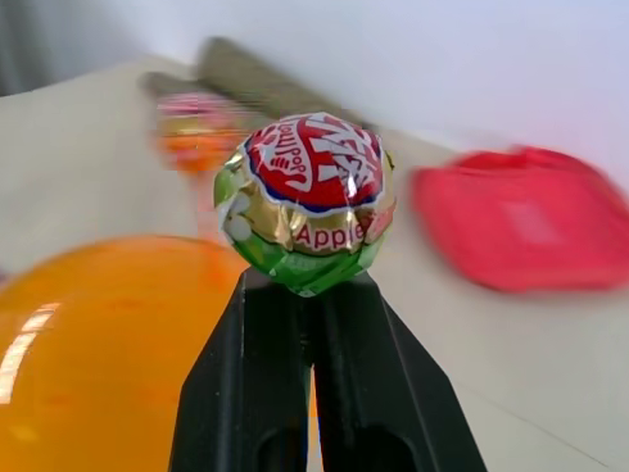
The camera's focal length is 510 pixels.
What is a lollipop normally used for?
Eating as a sweet treat.
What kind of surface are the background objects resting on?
A plain, pale, flat surface.
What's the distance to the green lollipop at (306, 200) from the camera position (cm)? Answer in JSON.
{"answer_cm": 6.8}
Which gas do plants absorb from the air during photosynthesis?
Carbon dioxide.
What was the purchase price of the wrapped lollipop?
The photo cannot show its price.
